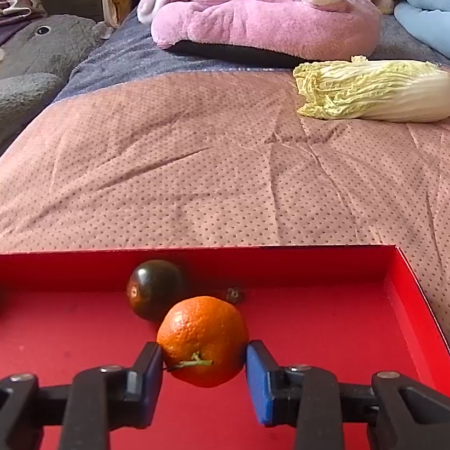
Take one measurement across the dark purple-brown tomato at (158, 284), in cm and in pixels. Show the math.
Actual size ~ 3.6 cm
Opposite edges: (132, 310), (177, 266)
Size in pixels = sqrt((177 - 132)**2 + (310 - 266)**2) = 63 px
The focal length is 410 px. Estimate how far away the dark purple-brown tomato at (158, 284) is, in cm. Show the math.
Depth = focal length * actual size / size in pixels = 410 * 3.6 / 63 = 23.4 cm
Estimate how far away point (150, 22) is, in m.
0.65
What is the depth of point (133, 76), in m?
0.56
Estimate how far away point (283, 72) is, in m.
0.52
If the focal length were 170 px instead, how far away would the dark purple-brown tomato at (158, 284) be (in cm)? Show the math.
Depth = focal length * actual size / size in pixels = 170 * 3.6 / 63 = 9.7 cm
